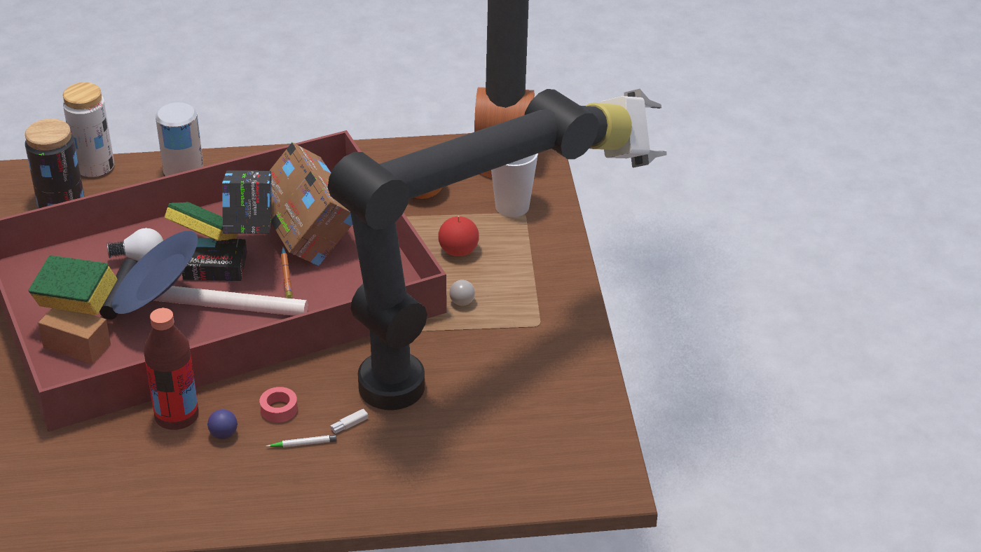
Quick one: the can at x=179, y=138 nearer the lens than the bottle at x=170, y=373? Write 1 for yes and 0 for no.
0
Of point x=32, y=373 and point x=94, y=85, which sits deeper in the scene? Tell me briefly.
Point x=94, y=85 is further.
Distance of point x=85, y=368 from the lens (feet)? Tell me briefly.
Approximately 8.0 ft.
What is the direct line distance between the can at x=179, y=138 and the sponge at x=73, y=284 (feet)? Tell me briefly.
The distance is about 1.3 ft.
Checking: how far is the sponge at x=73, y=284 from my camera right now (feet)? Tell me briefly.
Maybe 7.9 ft.
